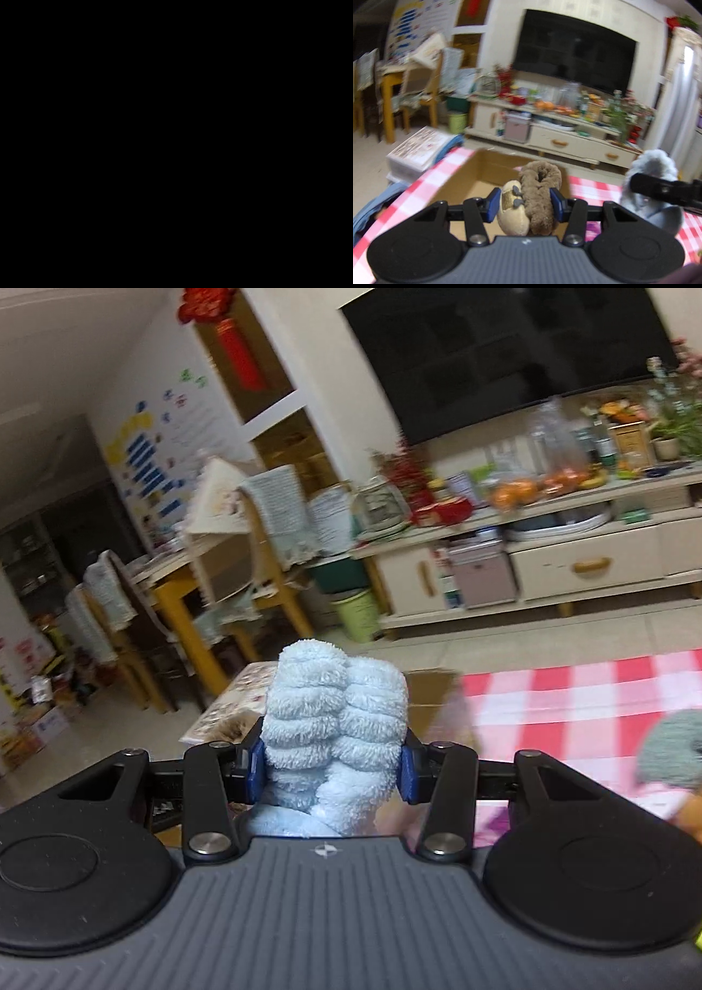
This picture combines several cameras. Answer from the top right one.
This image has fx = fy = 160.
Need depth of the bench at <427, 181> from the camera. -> ~346mm
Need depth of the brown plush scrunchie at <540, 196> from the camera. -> ~127mm
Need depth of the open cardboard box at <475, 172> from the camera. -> ~365mm
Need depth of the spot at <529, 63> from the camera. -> ~1329mm
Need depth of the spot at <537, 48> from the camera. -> ~1259mm
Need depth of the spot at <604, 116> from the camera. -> ~1342mm
